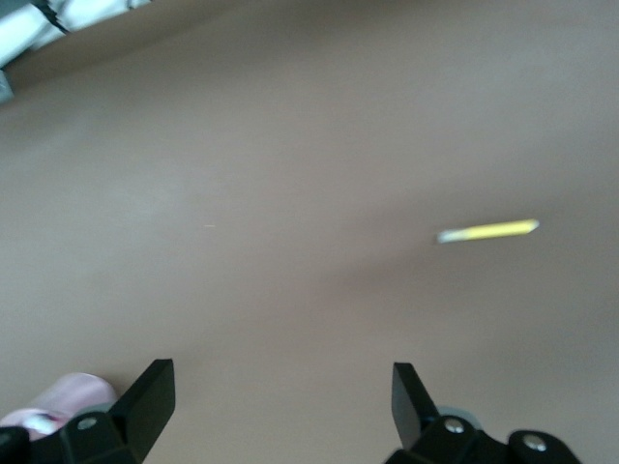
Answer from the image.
What's the z-distance of the thin yellow pen at (488, 232) from the camera? Measure in centimetres. 52.5 cm
camera to pixel (432, 270) distance pls
Measure in centimetres. 53.6 cm
Determine the distance from pixel (432, 270) to the thin yellow pen at (488, 232). Measure in centimetres. 9.4 cm
Quick one: depth of pixel (300, 168)? Measure in centimetres. 51.8 cm
Estimate depth: pixel (46, 390). Measure in centimetres. 54.8 cm
Give an estimate of the distance between pixel (561, 269) and pixel (394, 176). Measure in centimetres. 28.1 cm
Check: pixel (131, 414) nearer than 20 cm to camera? Answer yes or no. yes
What's the camera's distance to pixel (561, 269)? Measure in centimetres. 53.8 cm
